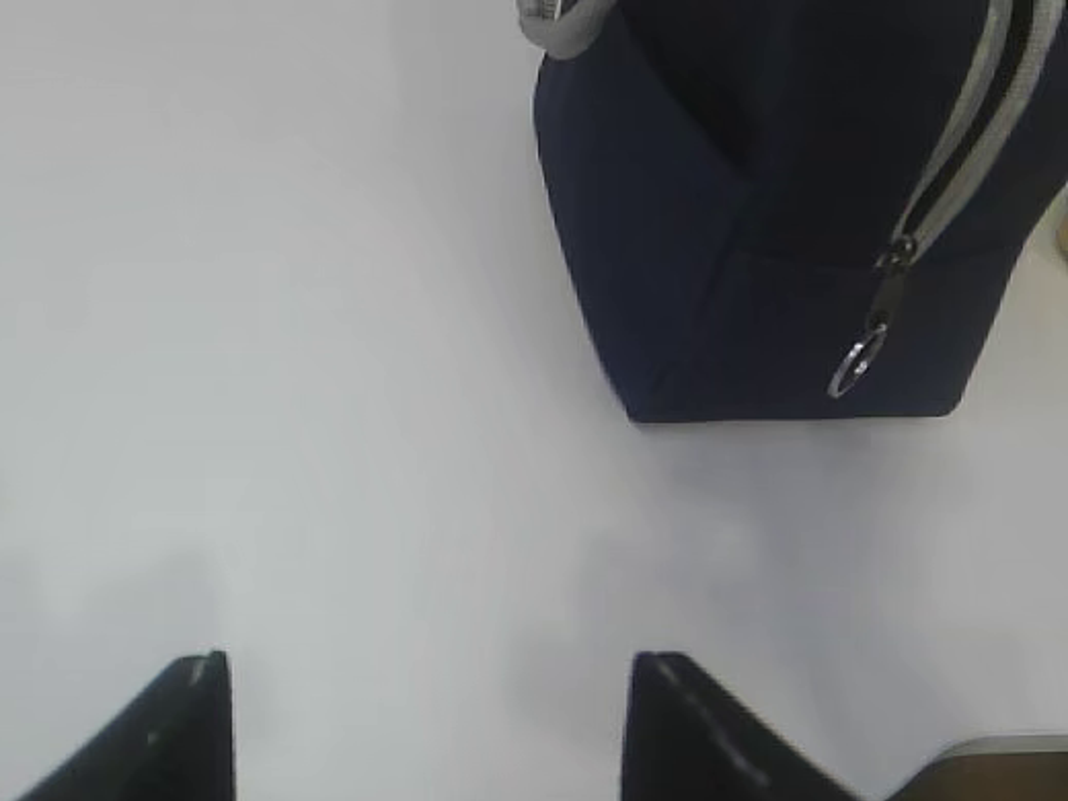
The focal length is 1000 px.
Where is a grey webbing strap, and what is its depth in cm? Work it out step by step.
Pixel: (563, 31)
Endpoints: (522, 29), (600, 29)
Apparent size = 600 - 522 = 78 px
Physical size ~ 2.6 cm
Depth = focal length * physical size / apparent size = 1000 * 2.6 / 78 = 33.3 cm
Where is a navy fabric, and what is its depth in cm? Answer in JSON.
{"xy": [736, 148], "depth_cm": 26.3}
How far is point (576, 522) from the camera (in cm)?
32.1
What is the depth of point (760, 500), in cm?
33.2
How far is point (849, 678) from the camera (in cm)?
29.3
